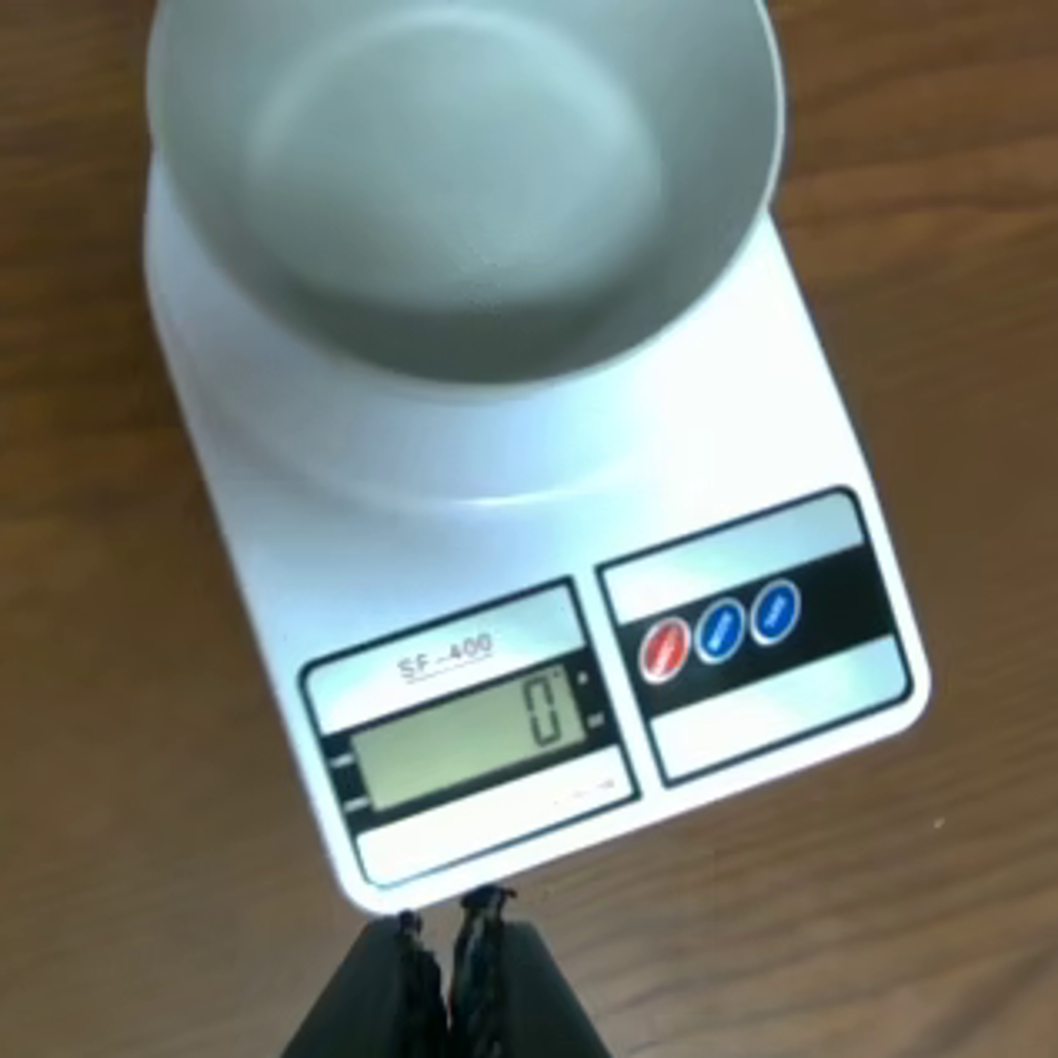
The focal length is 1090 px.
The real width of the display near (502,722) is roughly 19 mm.
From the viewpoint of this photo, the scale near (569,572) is 255 mm away.
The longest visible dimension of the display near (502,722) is 52 mm.
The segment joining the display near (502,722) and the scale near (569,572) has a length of 38 mm.
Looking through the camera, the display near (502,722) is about 252 mm away.
